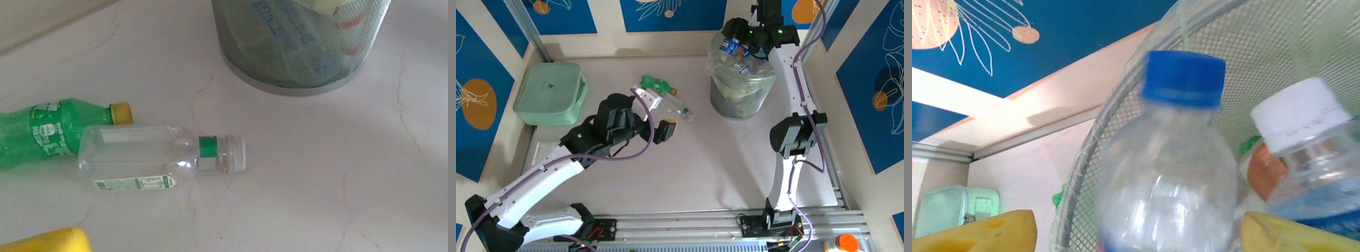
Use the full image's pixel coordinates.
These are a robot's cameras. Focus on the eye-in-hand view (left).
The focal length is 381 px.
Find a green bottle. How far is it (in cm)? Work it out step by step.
Position in the image: (27, 134)
Edge pixels: (42, 103), (53, 157)
Size in pixels = sqrt((53 - 42)^2 + (157 - 103)^2) = 55 px
True size ≈ 5.8 cm
Distance from the camera = focal length * true size / size in pixels = 381 * 5.8 / 55 = 40.2 cm
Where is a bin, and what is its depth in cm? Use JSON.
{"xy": [296, 39], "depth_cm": 40.6}
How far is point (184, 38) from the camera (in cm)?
54.8
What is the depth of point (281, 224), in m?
0.39
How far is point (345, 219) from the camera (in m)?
0.39
